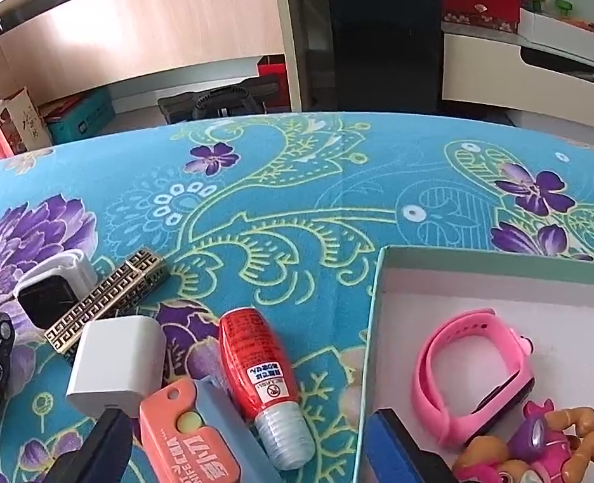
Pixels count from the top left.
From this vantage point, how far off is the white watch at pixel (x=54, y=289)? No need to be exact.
19 centimeters
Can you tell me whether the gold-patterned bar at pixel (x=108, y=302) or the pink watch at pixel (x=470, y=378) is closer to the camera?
the pink watch
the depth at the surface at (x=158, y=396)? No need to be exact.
14 centimeters
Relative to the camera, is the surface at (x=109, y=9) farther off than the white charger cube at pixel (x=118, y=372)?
yes
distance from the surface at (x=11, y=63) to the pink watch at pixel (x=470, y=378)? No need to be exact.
186 centimeters
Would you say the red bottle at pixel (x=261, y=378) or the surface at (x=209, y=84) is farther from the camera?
the surface at (x=209, y=84)
